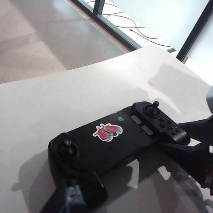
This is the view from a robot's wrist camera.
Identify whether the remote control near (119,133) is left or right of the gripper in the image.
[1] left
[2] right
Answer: [2] right
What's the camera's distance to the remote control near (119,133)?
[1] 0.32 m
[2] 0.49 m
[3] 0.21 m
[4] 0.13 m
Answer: [1] 0.32 m
